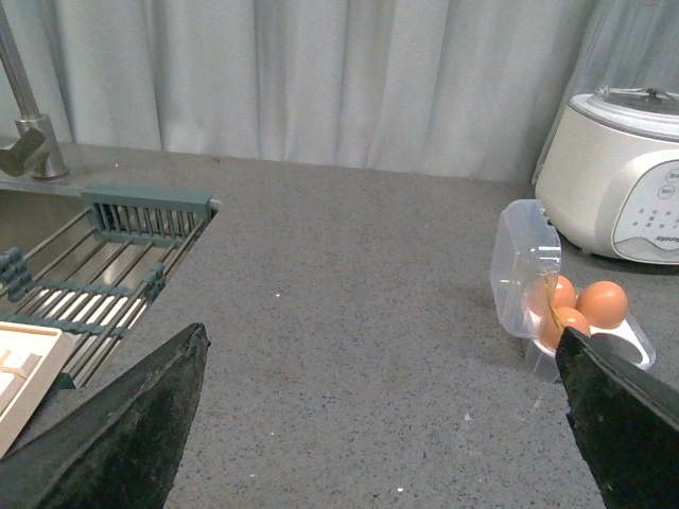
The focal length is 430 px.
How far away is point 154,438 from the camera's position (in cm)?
7.7

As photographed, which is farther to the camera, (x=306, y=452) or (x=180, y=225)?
(x=180, y=225)

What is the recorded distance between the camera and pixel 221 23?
26.14 inches

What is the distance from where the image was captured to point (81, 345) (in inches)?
17.28

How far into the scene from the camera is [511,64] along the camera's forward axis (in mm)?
653

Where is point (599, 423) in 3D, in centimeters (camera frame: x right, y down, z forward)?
(5.2, 3.2, 8.4)

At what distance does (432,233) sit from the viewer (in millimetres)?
595

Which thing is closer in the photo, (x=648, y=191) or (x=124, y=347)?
(x=124, y=347)

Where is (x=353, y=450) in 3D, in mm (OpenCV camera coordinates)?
(11, 137, 305)

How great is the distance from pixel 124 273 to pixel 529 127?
0.666m

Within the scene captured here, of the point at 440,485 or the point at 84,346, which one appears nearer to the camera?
the point at 440,485

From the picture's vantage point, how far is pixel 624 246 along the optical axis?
0.512 metres

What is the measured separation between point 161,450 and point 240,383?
282 mm

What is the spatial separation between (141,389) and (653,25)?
722 mm

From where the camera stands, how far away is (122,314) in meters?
0.454

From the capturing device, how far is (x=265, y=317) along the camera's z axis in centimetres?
42.2

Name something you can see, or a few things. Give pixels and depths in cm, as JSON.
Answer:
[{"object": "green rack", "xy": [97, 266], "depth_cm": 58.6}]

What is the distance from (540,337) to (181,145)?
69.8 cm
